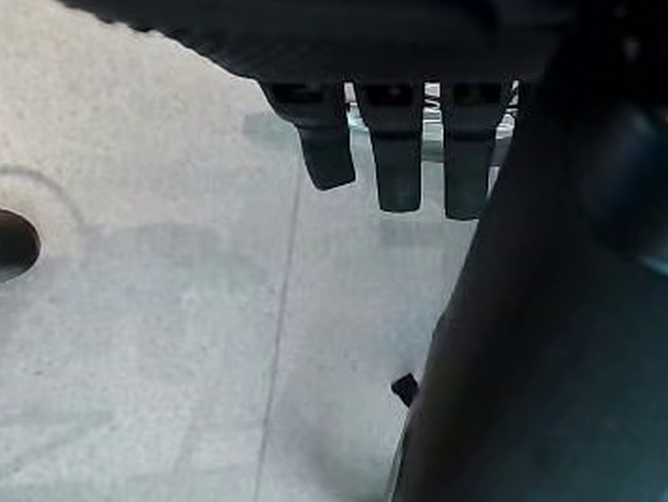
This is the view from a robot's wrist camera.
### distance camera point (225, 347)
62.7 cm

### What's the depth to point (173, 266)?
60.8 cm

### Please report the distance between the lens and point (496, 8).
5.8 cm

